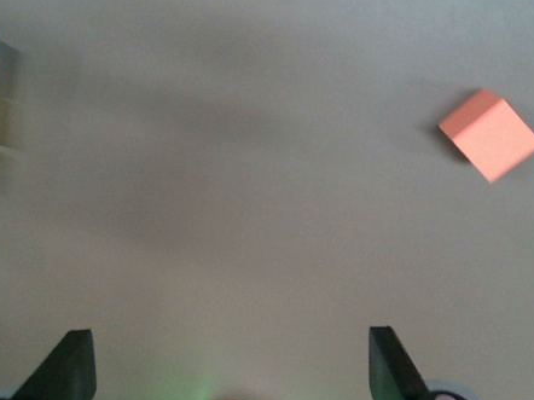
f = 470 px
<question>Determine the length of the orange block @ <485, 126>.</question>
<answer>It comes to about 8.2 centimetres.</answer>
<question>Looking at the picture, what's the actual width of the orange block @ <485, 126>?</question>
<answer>Just about 5.8 centimetres.</answer>
